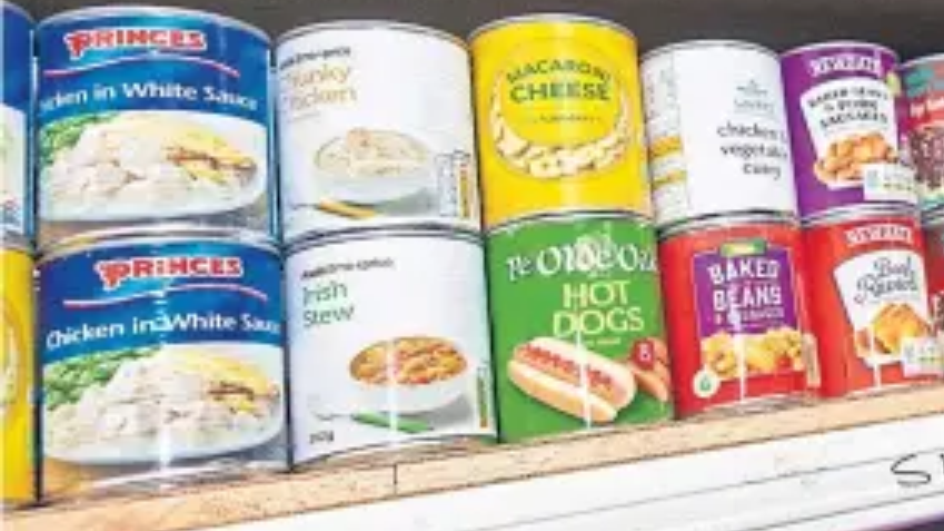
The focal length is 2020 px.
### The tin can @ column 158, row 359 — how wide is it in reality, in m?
0.117 m

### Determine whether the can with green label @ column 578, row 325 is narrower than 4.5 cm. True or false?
false

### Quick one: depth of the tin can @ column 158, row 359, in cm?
86.0 cm

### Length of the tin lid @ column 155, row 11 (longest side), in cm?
10.0 cm

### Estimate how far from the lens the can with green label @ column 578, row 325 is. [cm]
95.2 cm

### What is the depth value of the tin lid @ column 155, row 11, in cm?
90.7 cm

